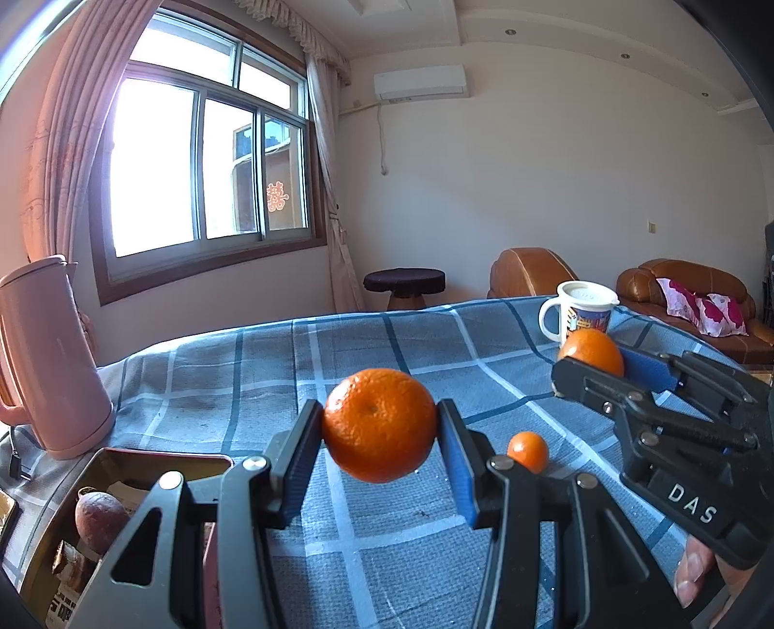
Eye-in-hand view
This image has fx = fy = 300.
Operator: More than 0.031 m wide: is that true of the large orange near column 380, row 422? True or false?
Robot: True.
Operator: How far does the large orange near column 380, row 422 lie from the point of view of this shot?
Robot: 10.1 cm.
